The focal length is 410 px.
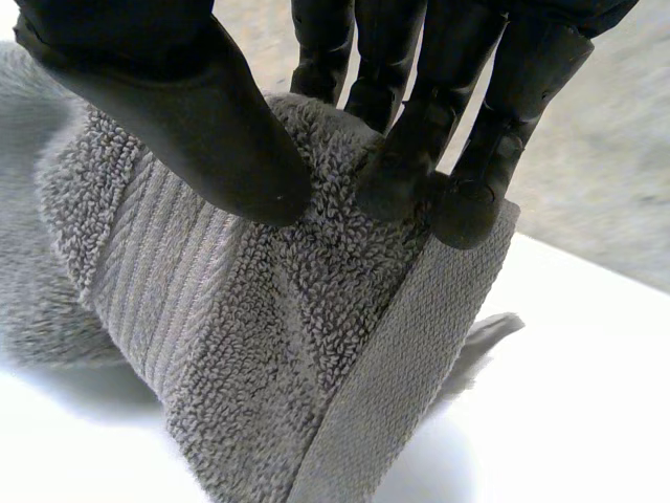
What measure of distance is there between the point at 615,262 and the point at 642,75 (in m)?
0.241

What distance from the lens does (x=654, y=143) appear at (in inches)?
20.07

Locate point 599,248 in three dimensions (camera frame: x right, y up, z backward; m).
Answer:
(0.376, -0.001, -0.573)

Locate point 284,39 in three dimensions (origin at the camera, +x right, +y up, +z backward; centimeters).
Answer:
(-8.6, 38.1, -74.9)

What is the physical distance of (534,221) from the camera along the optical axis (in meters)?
0.609

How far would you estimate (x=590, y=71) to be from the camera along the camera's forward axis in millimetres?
523

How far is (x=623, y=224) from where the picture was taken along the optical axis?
0.551 meters

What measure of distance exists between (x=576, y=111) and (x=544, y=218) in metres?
0.150

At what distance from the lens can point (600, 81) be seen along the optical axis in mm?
521

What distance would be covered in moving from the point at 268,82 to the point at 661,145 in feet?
2.079

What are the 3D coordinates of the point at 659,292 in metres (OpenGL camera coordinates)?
(0.431, -0.059, -0.537)

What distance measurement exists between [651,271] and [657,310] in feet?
0.271

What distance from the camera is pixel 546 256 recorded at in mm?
573

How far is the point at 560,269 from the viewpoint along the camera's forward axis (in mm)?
547

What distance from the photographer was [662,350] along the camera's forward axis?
40.0 cm

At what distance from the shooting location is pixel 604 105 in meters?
0.525
